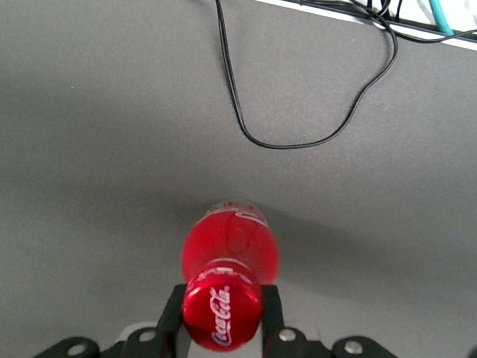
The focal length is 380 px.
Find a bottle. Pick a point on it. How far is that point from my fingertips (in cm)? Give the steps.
Where the fingertips would meet: at (220, 306), depth ≈ 15.5 cm
Bottle: at (218, 303), depth ≈ 12.6 cm
Forward = object depth − fingertip depth = 12.6 − 15.5 = -2.9 cm
Right of the fingertips ≈ 0.1 cm
Down from the fingertips ≈ -1.1 cm
Total distance = √(forward² + right² + down²) = √((-2.9)² + 0.1² + (-1.1)²) = 3.1 cm
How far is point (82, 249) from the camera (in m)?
0.30
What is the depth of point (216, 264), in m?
0.13
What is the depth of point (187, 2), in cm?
30.4
